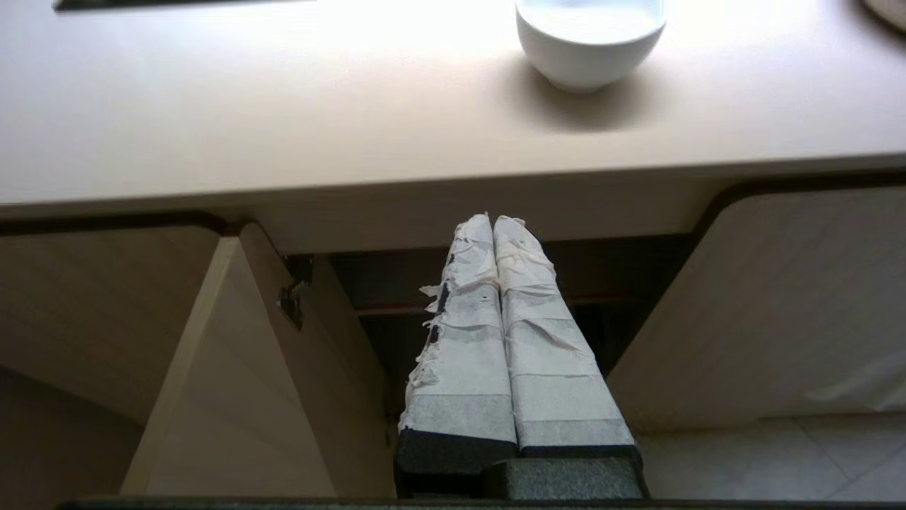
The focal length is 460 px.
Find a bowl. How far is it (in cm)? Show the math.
Pixel: (599, 54)
Opposite edges: (522, 46), (653, 46)
Apparent span = 653 - 522 = 131 px
Real span ≈ 9.4 cm
Distance from the camera = focal length · real span / apparent span = 460 · 9.4 / 131 = 33.0 cm
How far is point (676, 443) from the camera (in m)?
1.050
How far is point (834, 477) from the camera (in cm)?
99.5
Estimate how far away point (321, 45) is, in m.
0.400
